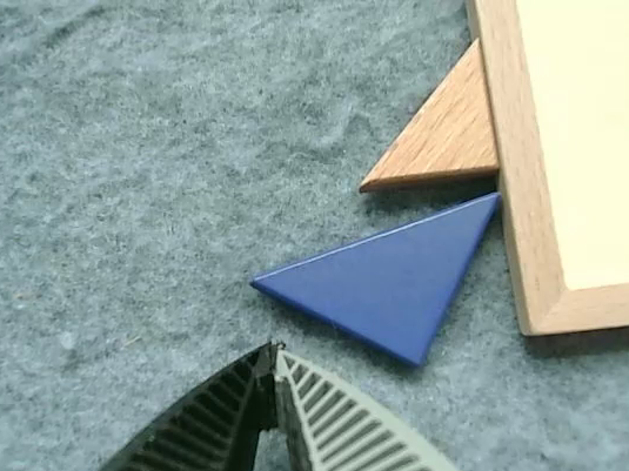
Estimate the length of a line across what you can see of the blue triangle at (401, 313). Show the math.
Physical size ≈ 3.3 cm
Edges: (374, 236), (419, 364)
Size in the image = √((419 − 374)² + (364 − 236)²) = 136 px
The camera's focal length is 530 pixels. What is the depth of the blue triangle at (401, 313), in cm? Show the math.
Depth = focal length × physical size ÷ size in the image = 530 × 3.3 ÷ 136 = 12.9 cm
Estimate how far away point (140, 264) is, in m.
0.146
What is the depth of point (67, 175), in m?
0.152
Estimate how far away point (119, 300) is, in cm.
14.6
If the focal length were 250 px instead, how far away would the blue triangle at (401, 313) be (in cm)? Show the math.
Depth = focal length × physical size ÷ size in the image = 250 × 3.3 ÷ 136 = 6.1 cm
